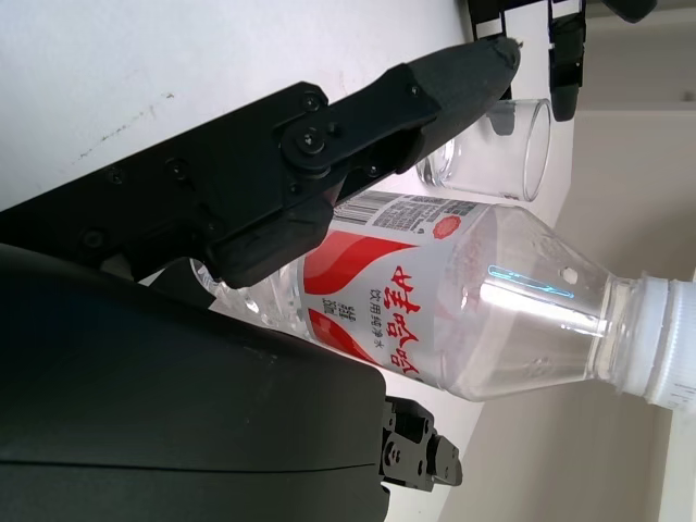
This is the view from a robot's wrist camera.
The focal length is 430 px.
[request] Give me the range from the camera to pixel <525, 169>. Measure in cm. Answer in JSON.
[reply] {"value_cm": 28.9}
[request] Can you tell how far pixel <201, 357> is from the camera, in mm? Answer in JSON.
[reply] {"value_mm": 60}
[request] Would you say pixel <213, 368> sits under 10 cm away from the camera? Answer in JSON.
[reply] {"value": true}
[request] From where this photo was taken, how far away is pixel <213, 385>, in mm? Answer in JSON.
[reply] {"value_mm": 61}
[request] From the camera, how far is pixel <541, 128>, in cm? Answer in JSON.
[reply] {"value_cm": 28.5}
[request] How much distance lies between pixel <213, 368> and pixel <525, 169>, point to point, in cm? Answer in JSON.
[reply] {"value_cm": 27.7}
